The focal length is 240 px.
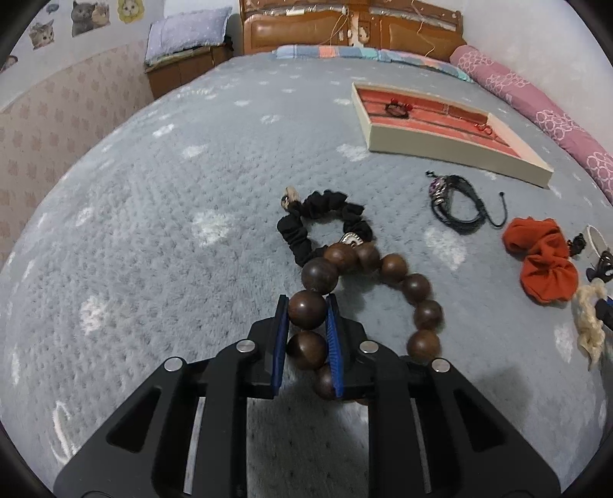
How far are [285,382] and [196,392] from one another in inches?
2.27

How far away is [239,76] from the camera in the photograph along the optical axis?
0.68 m

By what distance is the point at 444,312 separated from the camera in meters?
0.13

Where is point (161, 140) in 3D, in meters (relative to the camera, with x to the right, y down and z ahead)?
(-0.241, -0.172, 0.312)

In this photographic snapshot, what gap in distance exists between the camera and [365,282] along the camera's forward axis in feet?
0.49

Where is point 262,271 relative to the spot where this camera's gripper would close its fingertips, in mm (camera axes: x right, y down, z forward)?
(-29, -17, 23)

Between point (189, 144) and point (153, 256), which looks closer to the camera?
point (153, 256)

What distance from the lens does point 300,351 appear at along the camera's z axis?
9.7cm

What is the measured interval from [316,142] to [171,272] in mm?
218

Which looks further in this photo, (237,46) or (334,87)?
(237,46)

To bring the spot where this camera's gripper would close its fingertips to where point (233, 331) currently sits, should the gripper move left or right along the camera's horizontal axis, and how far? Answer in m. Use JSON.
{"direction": "left", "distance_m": 0.041}

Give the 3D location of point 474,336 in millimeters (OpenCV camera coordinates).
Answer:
(110, 60, 118)

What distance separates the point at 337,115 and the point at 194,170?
0.24m

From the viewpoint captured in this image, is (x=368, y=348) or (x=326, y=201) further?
(x=326, y=201)

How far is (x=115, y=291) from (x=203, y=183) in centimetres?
13.5

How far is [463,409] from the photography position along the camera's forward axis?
1.77 inches

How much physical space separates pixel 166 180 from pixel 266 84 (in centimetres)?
48.1

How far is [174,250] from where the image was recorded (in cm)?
16.2

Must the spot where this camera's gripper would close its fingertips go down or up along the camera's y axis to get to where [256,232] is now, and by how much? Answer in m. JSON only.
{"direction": "up", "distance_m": 0.044}

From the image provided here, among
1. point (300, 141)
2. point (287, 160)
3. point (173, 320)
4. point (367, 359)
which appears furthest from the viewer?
point (300, 141)

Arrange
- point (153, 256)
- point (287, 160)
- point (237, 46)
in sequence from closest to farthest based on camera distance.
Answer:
point (153, 256), point (287, 160), point (237, 46)

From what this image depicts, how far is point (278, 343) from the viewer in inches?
3.15

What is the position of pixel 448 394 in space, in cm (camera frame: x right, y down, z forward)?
(4.0, 4.3, 4.8)

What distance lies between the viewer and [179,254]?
0.524 ft

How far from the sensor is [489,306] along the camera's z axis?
0.13 meters

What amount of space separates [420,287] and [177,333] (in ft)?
0.49

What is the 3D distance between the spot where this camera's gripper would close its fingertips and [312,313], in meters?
0.03
